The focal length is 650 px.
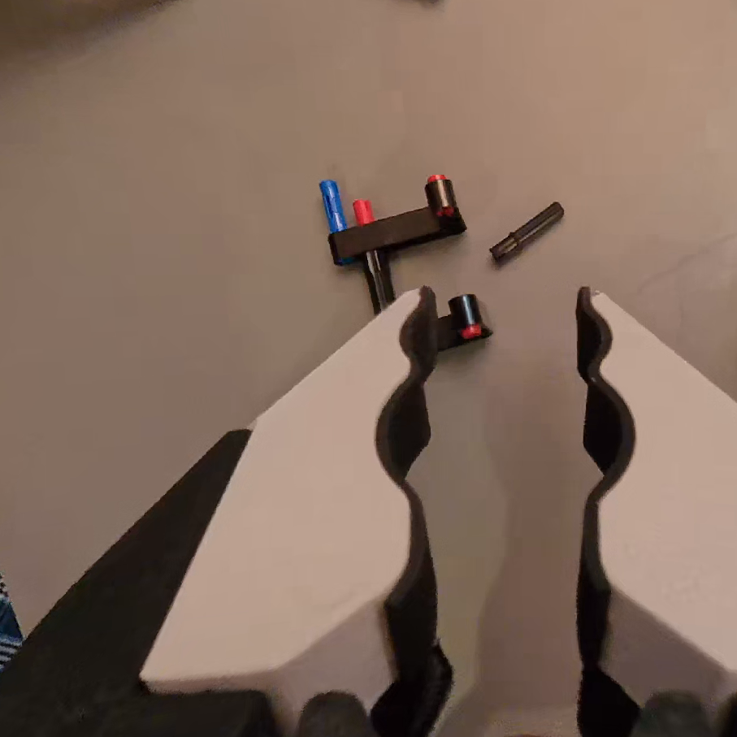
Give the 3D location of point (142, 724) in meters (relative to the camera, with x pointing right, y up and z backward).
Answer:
(-0.019, -0.032, -0.065)

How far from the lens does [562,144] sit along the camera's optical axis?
18.1 centimetres

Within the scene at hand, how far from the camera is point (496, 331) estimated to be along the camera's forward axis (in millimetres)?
182

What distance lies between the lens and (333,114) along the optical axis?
203 millimetres

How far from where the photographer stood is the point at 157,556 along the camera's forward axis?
8.1cm

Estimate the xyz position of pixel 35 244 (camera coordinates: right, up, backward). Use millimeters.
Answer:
(-97, 38, -228)

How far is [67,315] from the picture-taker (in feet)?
0.728

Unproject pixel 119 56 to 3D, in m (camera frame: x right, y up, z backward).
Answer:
(-0.073, 0.098, -0.226)

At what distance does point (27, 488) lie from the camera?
219 mm

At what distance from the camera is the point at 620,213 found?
0.174 m

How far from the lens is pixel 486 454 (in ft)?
0.587

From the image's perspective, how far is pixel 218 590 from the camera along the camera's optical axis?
7.6 cm
